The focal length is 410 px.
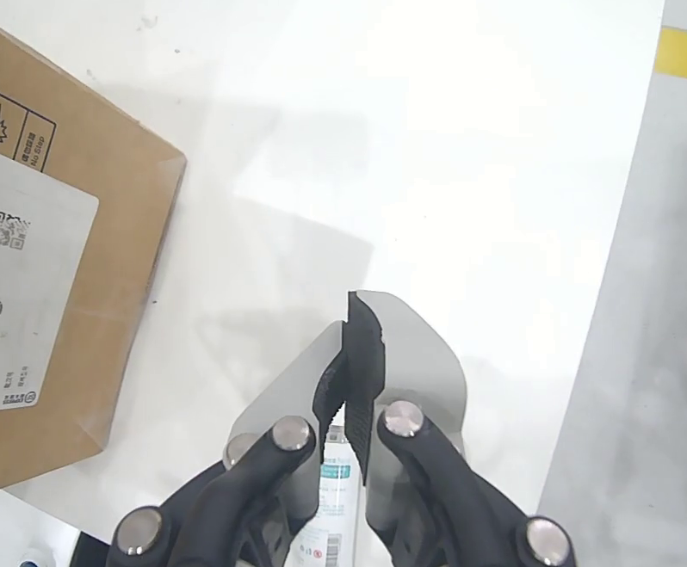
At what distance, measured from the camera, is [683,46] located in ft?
2.541

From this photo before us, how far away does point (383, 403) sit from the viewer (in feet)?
0.314

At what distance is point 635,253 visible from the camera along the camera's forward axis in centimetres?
74.6

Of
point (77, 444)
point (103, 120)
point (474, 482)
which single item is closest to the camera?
point (474, 482)

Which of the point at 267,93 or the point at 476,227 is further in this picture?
the point at 267,93

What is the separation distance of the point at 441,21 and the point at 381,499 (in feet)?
0.969

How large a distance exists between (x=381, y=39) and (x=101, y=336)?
27.3 cm

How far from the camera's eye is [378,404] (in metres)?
0.096

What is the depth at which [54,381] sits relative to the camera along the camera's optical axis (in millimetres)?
245

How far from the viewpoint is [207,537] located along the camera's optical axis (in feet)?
0.205

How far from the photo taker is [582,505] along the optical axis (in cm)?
71.1

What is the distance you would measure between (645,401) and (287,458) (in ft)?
2.840

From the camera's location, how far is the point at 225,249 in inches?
11.66

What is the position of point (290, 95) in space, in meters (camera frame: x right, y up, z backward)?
(-0.039, 0.130, -0.299)

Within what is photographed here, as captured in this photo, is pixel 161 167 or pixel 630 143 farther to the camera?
pixel 161 167

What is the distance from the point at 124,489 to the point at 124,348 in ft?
0.358

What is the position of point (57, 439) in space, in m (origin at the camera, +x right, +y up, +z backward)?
(-0.187, -0.101, -0.257)

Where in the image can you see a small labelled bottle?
(331, 518)
